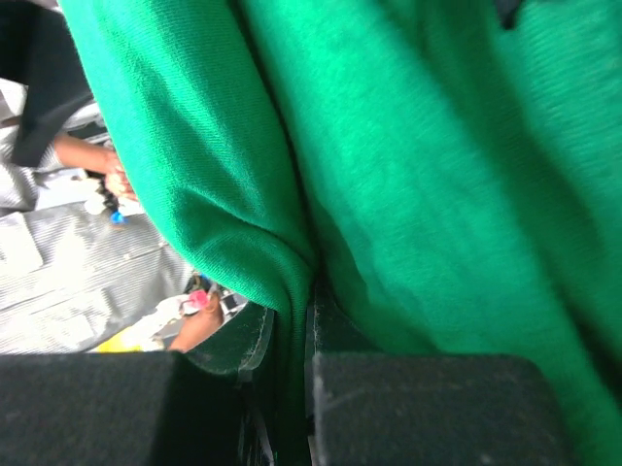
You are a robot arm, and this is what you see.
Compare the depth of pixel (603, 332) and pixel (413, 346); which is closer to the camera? It looks like pixel (603, 332) is nearer.
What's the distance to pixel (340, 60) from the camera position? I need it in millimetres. Somewhere near 80 millimeters.
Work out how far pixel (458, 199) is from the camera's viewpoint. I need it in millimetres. It's about 68 millimeters away.
